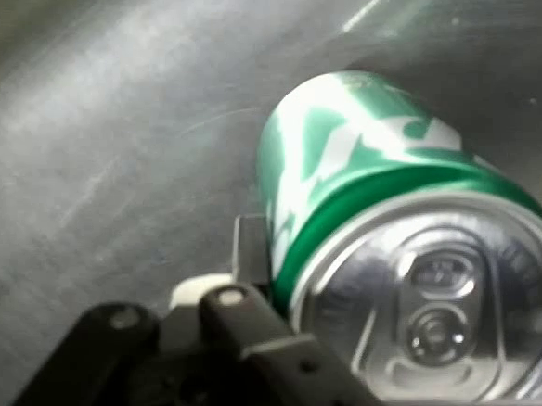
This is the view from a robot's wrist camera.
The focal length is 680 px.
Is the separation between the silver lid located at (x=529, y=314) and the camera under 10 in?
Yes

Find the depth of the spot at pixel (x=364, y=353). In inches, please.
5.1 in

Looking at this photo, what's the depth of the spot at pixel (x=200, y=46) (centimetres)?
22.0 cm

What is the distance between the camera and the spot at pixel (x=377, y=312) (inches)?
5.0 in

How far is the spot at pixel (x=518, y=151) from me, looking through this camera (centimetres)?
22.8 cm

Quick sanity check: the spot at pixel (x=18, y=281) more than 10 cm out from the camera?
Yes

